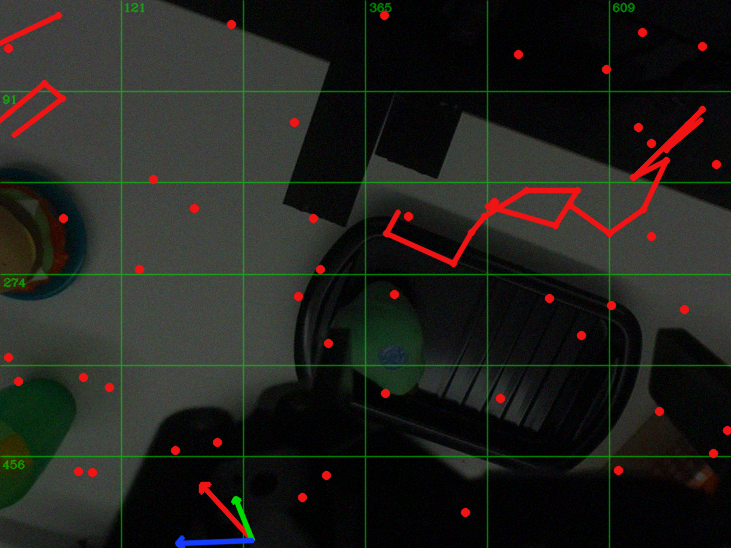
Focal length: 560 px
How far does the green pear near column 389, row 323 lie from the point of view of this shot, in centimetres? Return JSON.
{"answer_cm": 38.0}
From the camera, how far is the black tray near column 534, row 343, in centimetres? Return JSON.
{"answer_cm": 43.5}
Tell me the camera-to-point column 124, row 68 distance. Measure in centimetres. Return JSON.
{"answer_cm": 40.4}
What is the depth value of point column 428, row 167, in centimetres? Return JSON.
{"answer_cm": 41.0}
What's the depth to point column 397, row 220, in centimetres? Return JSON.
{"answer_cm": 39.6}
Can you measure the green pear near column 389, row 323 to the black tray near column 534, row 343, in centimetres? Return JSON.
{"answer_cm": 13.1}
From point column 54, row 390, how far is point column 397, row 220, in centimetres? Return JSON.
{"answer_cm": 30.4}
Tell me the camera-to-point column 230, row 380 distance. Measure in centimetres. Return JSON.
{"answer_cm": 46.3}
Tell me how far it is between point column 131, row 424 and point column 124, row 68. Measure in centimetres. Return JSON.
{"answer_cm": 28.2}
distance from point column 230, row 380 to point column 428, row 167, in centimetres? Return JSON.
{"answer_cm": 23.5}
